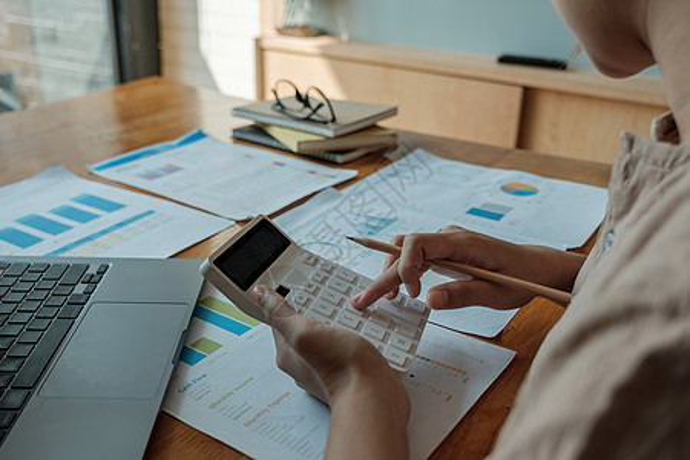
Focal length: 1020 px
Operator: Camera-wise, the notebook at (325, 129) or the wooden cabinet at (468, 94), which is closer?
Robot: The notebook
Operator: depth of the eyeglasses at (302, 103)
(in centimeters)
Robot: 143.4 centimeters
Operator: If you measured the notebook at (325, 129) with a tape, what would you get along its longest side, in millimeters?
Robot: 222 millimeters
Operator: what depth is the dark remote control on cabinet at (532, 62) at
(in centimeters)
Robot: 210.4 centimeters
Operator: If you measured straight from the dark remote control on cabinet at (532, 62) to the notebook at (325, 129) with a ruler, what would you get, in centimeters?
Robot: 88.3 centimeters
